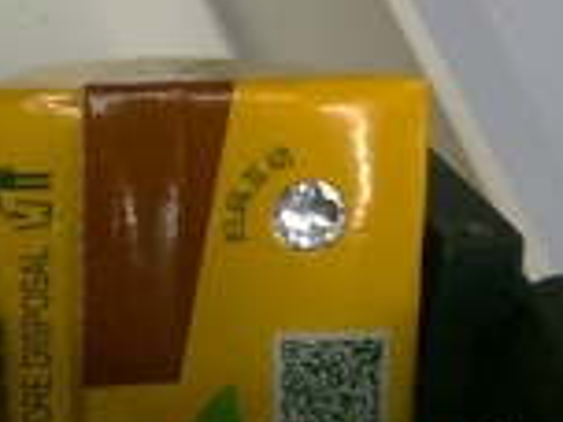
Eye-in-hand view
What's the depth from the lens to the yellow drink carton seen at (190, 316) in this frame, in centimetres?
Looks like 7.5cm.

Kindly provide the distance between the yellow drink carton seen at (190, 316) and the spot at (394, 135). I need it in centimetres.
About 2.5cm, straight-line.

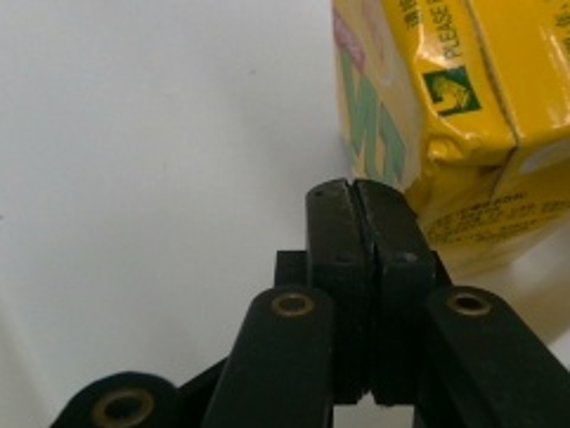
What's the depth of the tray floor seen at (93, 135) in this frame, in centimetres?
Looks like 20.1cm.

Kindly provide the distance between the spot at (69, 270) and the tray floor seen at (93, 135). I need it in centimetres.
About 5.2cm, straight-line.

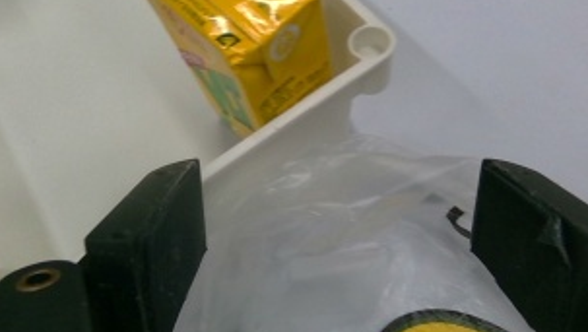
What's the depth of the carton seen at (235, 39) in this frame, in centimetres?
Looks like 14.4cm.

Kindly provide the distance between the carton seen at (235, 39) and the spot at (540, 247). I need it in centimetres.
About 11.0cm, straight-line.

